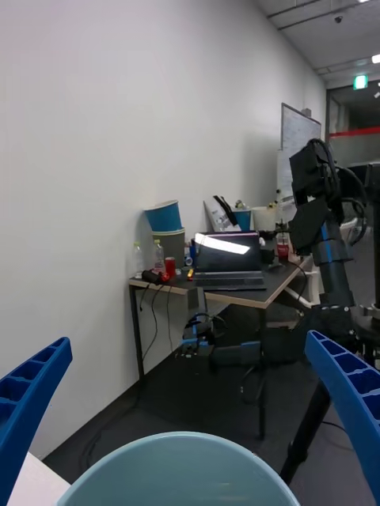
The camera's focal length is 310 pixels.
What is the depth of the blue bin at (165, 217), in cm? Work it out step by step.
Real size ≈ 17.7 cm
Opposite edges: (148, 220), (179, 214)
Size in the image = √((179 - 148)² + (220 - 214)²) = 32 px
Depth = focal length × real size / size in the image = 310 × 17.7 / 32 = 171.5 cm
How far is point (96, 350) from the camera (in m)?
1.577
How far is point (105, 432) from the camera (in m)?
1.517
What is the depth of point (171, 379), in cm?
190.1
